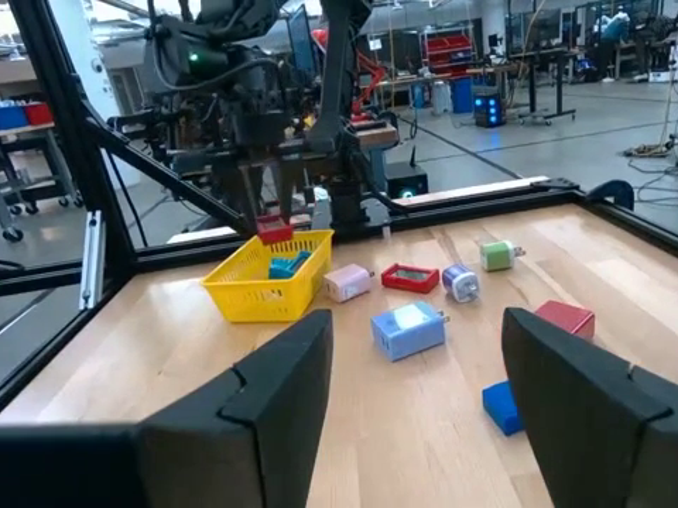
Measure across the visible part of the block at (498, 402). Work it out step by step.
True size ≈ 3.6 cm
Edges: (492, 385), (509, 434)
Apparent size = sqrt((509 - 492)^2 + (434 - 385)^2) = 52 px
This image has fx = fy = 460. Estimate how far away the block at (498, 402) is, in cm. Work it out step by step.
Depth = focal length * true size / apparent size = 460 * 3.6 / 52 = 31.8 cm
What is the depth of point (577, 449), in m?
0.074
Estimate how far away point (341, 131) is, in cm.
66.1
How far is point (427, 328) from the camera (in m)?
0.415
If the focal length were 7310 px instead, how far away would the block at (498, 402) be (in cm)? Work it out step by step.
Depth = focal length * true size / apparent size = 7310 * 3.6 / 52 = 506.1 cm
